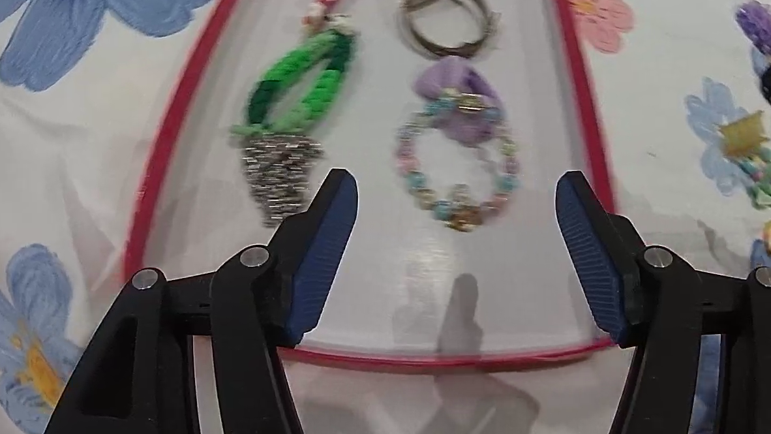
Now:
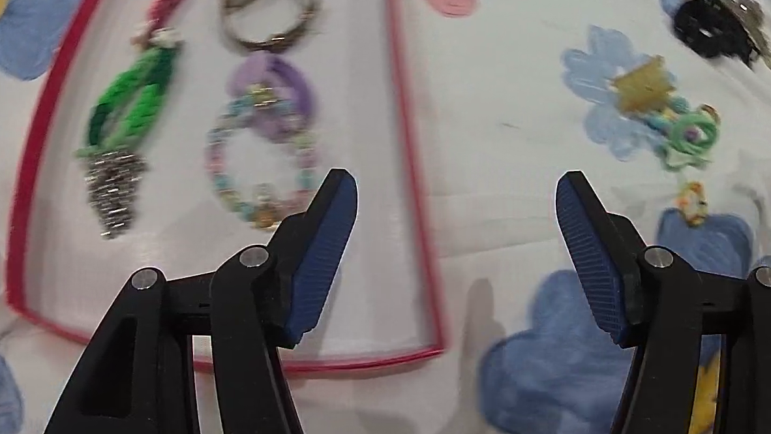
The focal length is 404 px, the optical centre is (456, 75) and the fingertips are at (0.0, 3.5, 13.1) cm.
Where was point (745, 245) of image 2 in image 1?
out of view
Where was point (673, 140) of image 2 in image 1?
[762, 183]
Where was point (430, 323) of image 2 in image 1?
[589, 322]
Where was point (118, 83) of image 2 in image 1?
[288, 61]
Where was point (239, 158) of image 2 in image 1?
[430, 158]
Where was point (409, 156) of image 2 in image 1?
[602, 173]
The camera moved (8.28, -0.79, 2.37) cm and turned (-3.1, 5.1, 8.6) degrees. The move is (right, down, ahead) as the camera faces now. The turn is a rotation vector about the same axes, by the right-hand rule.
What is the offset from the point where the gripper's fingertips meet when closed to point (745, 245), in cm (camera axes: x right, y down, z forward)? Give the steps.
In image 1: out of view, so can't triangulate
Depth by eye ≈ 19.5 cm
Right of the camera ≈ 18.9 cm
Down from the camera ≈ 11.1 cm
From the fingertips = (right, down, depth) - fingertips = (18.9, 11.1, 19.5) - (0.0, 3.5, 13.1) = (18.9, 7.6, 6.4) cm
If I closed now, would that point be between the fingertips? no
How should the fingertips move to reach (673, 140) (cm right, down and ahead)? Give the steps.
In image 1: (762, 183)
Lens distortion: too large to triangulate
Depth by eye ≈ 24.5 cm
Right of the camera ≈ 14.8 cm
Down from the camera ≈ 4.4 cm
From the fingertips = (right, down, depth) - fingertips = (14.8, 4.4, 24.5) - (0.0, 3.5, 13.1) = (14.8, 0.9, 11.4) cm
If I closed now, would that point be between the fingertips? no
